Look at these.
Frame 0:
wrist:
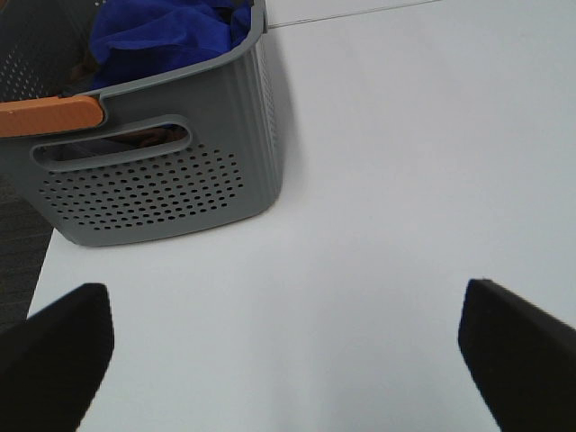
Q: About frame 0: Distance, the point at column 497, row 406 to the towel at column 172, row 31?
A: 54.7 centimetres
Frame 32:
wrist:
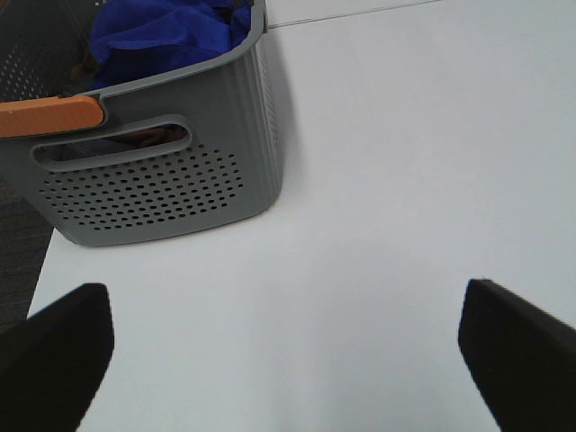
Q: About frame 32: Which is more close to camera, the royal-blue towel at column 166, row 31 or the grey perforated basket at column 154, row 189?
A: The grey perforated basket
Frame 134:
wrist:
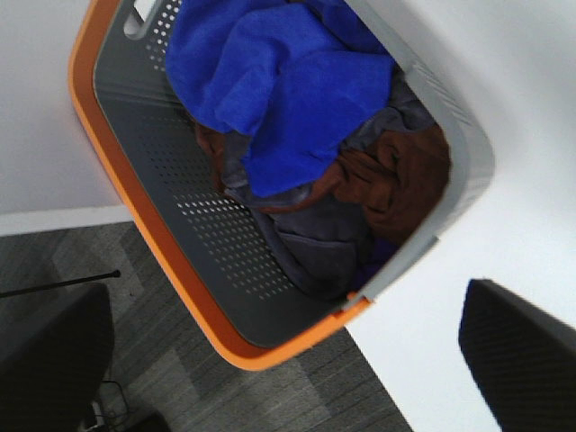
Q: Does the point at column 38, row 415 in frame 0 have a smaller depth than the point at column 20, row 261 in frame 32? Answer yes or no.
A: Yes
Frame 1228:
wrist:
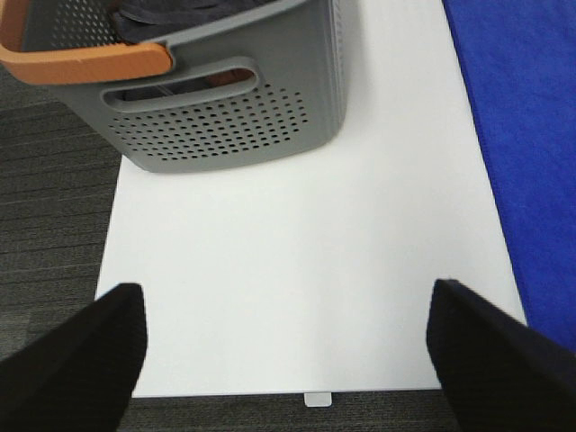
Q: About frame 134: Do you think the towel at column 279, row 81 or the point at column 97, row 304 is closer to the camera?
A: The point at column 97, row 304
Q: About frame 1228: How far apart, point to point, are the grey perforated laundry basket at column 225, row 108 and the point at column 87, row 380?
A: 29.2 centimetres
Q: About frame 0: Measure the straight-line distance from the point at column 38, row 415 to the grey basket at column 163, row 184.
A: 30.5 centimetres
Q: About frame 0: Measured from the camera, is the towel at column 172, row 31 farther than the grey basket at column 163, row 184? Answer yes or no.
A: Yes
